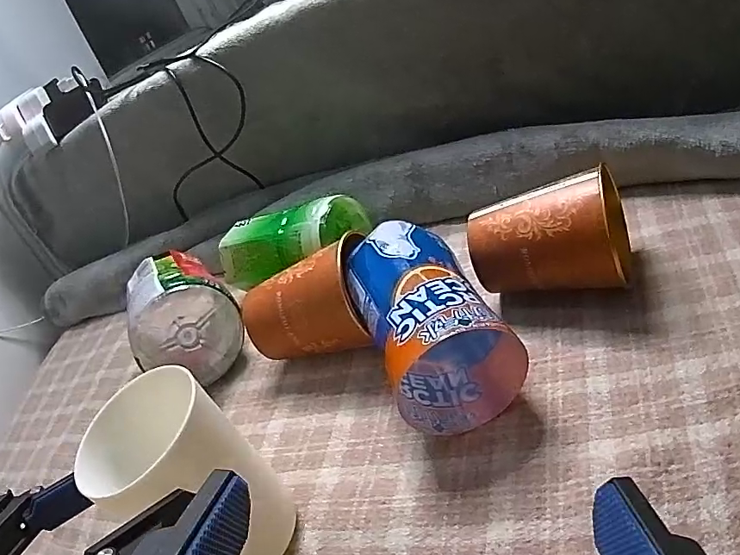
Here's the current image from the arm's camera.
Operator: Sliding a ruler held flat across the picture from its top edge downward, which of the blue-orange cup at pixel (454, 362) or the green cup at pixel (263, 246) does the ruler reach first?
Robot: The green cup.
Operator: If the arm was aimed at the green cup at pixel (263, 246) but stopped at the blue-orange cup at pixel (454, 362), on which side of its target did it miss, right or left?
Robot: Right.
Operator: Sorting items by how far they are from the camera, closest first, does the green cup at pixel (263, 246) come after the blue-orange cup at pixel (454, 362)?
Robot: Yes.
Operator: If this photo were printed on clear film and viewed from the front, would the blue-orange cup at pixel (454, 362) be on the left or right of the green cup at pixel (263, 246)?
Robot: Right.
